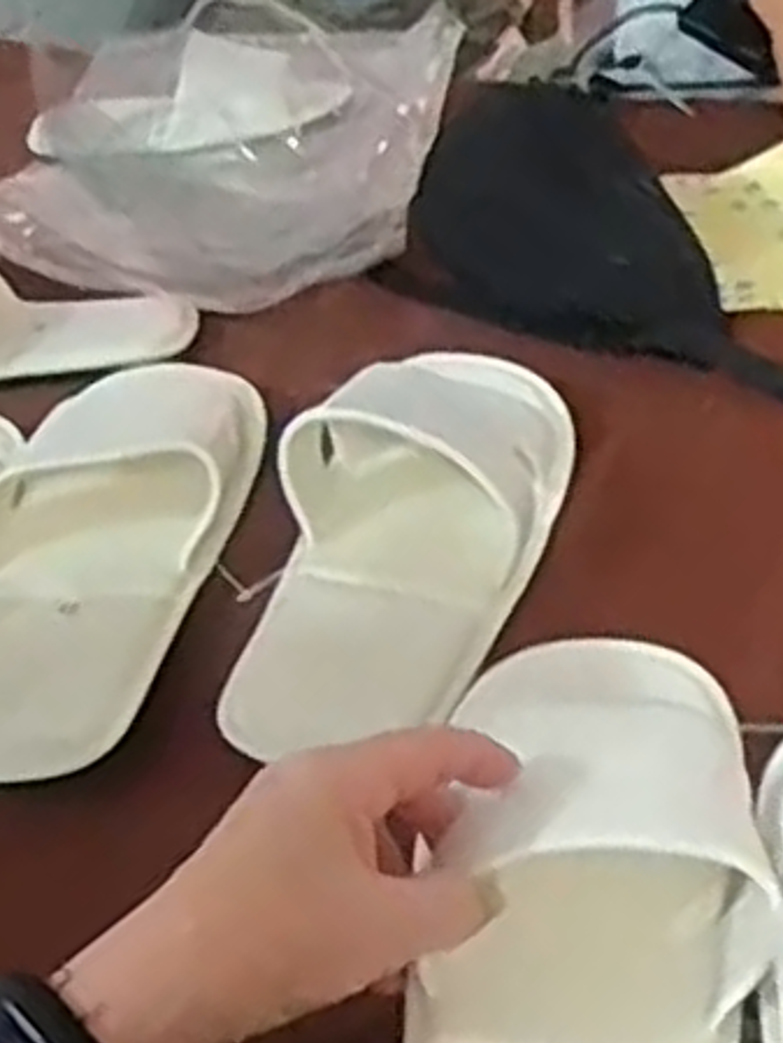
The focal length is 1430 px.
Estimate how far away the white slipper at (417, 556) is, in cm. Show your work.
Edges: (451, 352), (359, 740)
Physical span across the view ≈ 17.4 cm
Apparent span = √((451 − 359)² + (740 − 352)²) = 399 px
Distance = focal length × physical span / apparent span = 1430 × 17.4 / 399 = 62.4 cm
